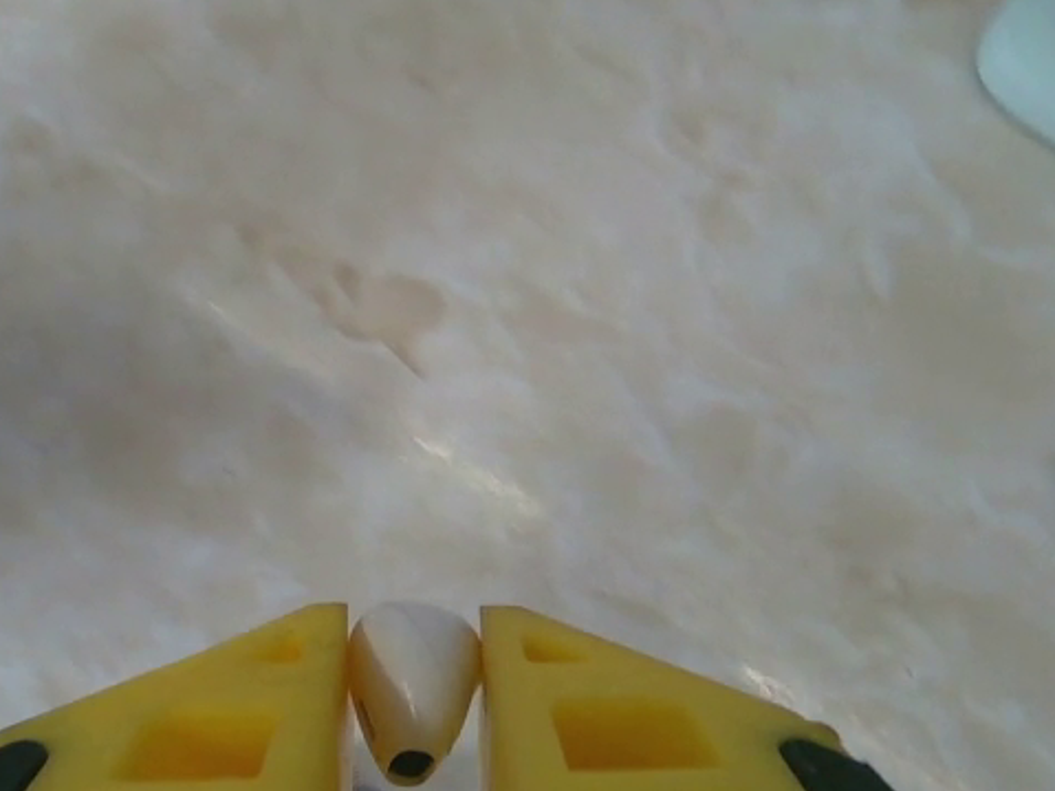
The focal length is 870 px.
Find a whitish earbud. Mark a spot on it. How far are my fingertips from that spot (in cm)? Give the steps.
Where the fingertips would meet: at (413, 651), depth: about 9.3 cm
Whitish earbud: at (415, 655), depth: about 8.1 cm
Forward = object depth - fingertip depth = 8.1 - 9.3 = -1.2 cm
Right of the fingertips: about 0.0 cm
Down from the fingertips: about -0.4 cm
Straight-line distance = sqrt(forward^2 + right^2 + down^2) = sqrt((-1.2)^2 + 0.0^2 + (-0.4)^2) = 1.3 cm
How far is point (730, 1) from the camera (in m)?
0.271
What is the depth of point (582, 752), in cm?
7.2
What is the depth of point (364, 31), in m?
0.293
